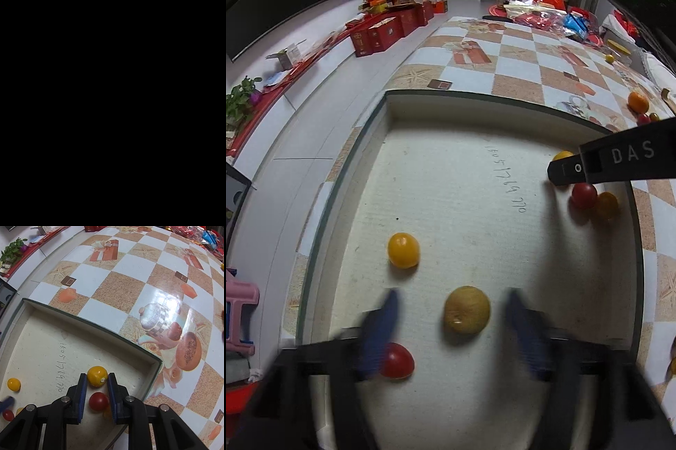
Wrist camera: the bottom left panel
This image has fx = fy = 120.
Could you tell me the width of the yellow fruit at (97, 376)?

Best guess: 2.1 centimeters.

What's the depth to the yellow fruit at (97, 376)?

Estimated at 11.2 centimeters.

